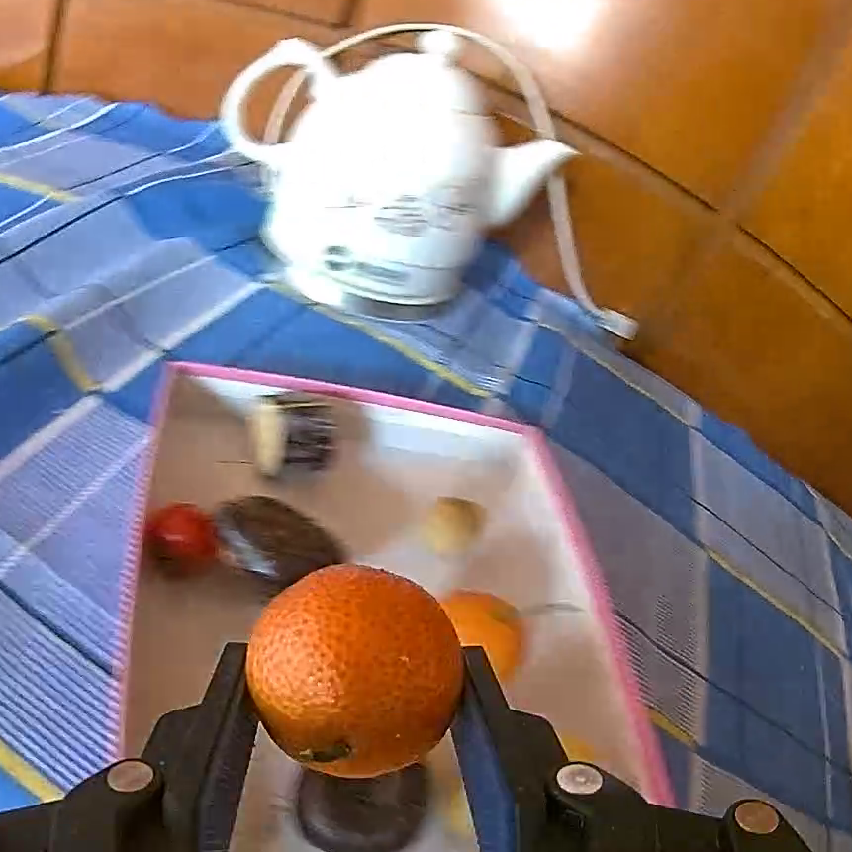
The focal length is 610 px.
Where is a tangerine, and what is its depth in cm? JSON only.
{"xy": [353, 657], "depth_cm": 9.7}
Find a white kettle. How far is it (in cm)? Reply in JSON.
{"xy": [392, 174], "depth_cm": 33.0}
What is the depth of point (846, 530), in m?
0.477
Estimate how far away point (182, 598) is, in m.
0.214
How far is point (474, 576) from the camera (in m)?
0.268
